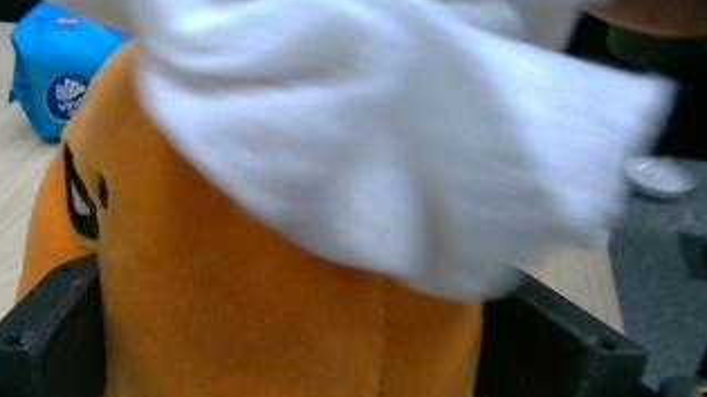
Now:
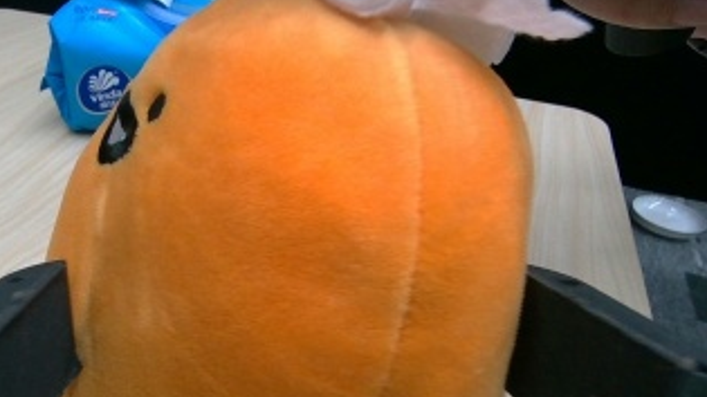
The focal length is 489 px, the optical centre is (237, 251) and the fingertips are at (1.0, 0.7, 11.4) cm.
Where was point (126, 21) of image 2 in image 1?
[87, 28]
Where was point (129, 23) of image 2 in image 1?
[89, 30]
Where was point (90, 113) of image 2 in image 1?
[59, 122]
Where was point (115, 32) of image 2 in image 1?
[77, 40]
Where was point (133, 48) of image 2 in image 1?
[95, 55]
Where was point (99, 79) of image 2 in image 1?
[65, 88]
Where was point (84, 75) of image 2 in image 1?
[50, 85]
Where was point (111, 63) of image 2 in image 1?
[75, 72]
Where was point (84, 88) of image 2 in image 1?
[51, 98]
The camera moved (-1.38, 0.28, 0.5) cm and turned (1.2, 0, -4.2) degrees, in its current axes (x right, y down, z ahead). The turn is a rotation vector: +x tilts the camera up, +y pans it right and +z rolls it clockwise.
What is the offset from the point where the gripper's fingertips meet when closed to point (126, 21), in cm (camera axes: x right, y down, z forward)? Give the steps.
Match in image 1: (87, 28)
Lens distortion: small
Without the rotation = (87, 28) rotated by (-1.2, 0, 4.2) degrees = (105, 30)
Shift in x = 105 − 126 = -21 px
Pixels from centre = 105 − 237 = -132 px
Depth = (focal length × move right − pixels from centre × move ahead) / shift = (489 × (-1.38) − (-132) × 0.5) / (-21) = (-674.82 − (-66)) / (-21) = -608.82 / (-21) = 29.0 cm
Right of the camera ≈ -6.6 cm
Down from the camera ≈ -13.8 cm
Offset = (right, down, depth) − fingertips = (-6.6, -13.8, 29.0) − (1.0, 0.7, 11.4) = (-7.6, -14.5, 17.6) cm
Between the fingers? no
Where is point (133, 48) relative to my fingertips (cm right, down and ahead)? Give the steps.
Match in image 1: (95, 55)
Lens distortion: small
Without the rotation = (95, 55) rotated by (-1.2, 0, 4.2) degrees = (110, 57)
Shift in x = 110 − 133 = -23 px
Pixels from centre = 110 − 237 = -127 px
Depth = (focal length × move right − pixels from centre × move ahead) / shift = (489 × (-1.38) − (-127) × 0.5) / (-23) = (-674.82 − (-63.5)) / (-23) = -611.32 / (-23) = 26.6 cm
Right of the camera ≈ -5.7 cm
Down from the camera ≈ -11.2 cm
Offset = (right, down, depth) − fingertips = (-5.7, -11.2, 26.6) − (1.0, 0.7, 11.4) = (-6.7, -11.9, 15.2) cm
Between the fingers? no
